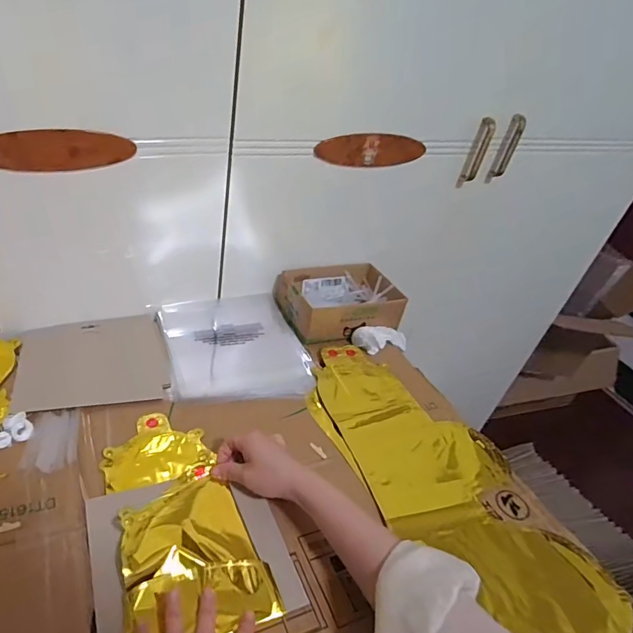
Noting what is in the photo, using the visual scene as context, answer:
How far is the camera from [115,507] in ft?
1.483

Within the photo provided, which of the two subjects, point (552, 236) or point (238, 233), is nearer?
point (238, 233)

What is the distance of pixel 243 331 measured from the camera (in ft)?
2.432

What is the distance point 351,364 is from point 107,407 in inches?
14.48

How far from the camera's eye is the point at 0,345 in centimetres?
59.5

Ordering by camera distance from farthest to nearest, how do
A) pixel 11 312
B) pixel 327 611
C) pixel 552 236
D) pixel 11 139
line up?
pixel 552 236 > pixel 11 312 > pixel 11 139 > pixel 327 611

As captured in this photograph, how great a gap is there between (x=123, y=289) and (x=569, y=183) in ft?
3.194

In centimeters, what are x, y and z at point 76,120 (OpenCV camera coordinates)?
(-36.0, -29.1, 62.5)

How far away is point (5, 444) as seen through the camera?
0.475 m

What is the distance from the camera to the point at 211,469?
19.79 inches

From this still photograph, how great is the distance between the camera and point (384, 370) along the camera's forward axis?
28.75 inches

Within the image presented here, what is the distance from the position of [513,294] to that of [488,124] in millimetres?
674

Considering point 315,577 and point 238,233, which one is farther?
point 238,233

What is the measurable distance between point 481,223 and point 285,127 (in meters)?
0.817

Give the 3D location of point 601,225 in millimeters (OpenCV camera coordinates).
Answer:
(623, -202, 1152)

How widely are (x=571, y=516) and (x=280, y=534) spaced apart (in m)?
0.729

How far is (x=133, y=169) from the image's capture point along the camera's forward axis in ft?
2.017

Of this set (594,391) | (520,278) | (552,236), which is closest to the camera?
(552,236)

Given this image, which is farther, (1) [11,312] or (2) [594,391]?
(2) [594,391]

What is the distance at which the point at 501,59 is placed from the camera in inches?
41.88

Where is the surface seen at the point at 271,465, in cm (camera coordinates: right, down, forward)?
(-5.3, 16.1, 48.1)

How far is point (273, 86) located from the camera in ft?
2.001

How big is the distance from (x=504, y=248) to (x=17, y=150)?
46.07 inches
